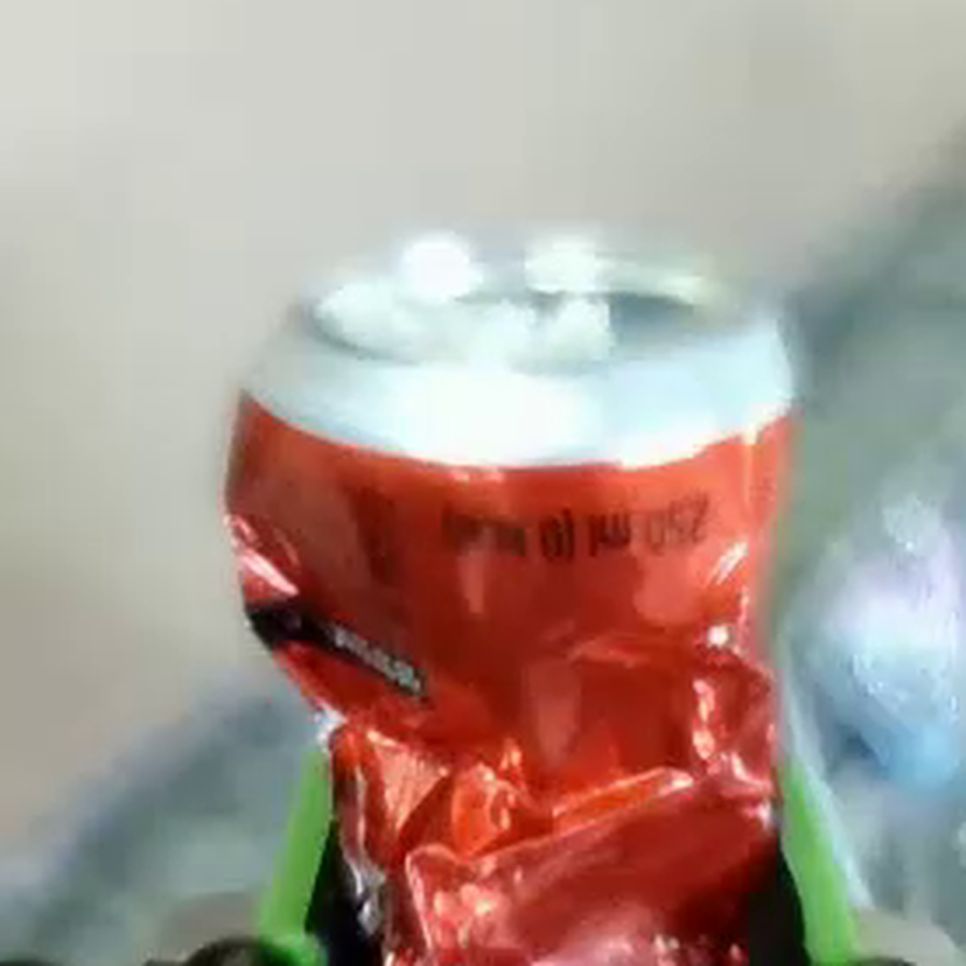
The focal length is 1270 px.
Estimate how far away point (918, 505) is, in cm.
30.0
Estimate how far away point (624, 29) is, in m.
0.355
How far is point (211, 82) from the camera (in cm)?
30.0
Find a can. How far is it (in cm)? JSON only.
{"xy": [512, 456], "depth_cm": 11.1}
